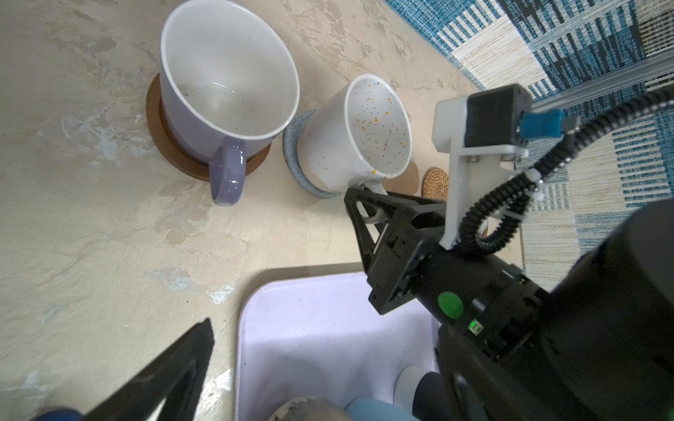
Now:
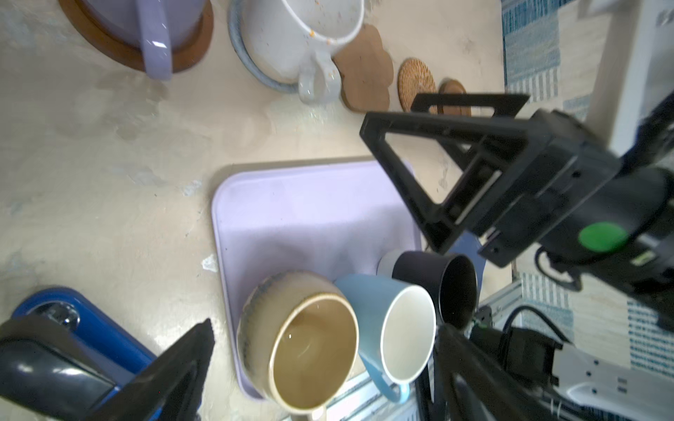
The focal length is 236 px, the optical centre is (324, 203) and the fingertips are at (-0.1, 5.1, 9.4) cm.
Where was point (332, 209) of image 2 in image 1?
[354, 318]
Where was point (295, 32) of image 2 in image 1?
[358, 168]
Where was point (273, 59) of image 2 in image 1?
[326, 178]
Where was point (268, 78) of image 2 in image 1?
[313, 186]
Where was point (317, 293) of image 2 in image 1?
out of view
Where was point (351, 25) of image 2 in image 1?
[399, 161]
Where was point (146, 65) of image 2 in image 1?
[218, 194]
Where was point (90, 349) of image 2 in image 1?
out of view
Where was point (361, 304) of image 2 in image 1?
out of view
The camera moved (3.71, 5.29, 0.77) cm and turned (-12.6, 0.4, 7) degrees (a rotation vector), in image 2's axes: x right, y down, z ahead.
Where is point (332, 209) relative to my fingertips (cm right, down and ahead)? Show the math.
Same point in image 1: (354, 318)
Lens distortion: small, but non-square pixels can throw off triangulation
Depth ≈ 30.5 cm
Right of the camera = (x - centre x) * depth / focal length = (332 - 324) * 30.5 / 236 = 1.0 cm
Down from the camera = (y - centre y) * depth / focal length = (209 - 203) * 30.5 / 236 = 0.8 cm
Offset = (right, down, depth) - fingertips = (1.0, 0.8, 30.5) - (-0.1, 5.1, 9.4) = (1.1, -4.3, 21.1) cm
Between the fingers? no
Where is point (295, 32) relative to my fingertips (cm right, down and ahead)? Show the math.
Same point in image 1: (358, 168)
Lens distortion: small, but non-square pixels can throw off triangulation
Depth ≈ 18.1 cm
Right of the camera ≈ -2.1 cm
Down from the camera ≈ -12.3 cm
Offset = (right, down, depth) - fingertips = (-2.1, -12.3, 18.1) - (-0.1, 5.1, 9.4) = (-2.0, -17.4, 8.7) cm
Between the fingers? no
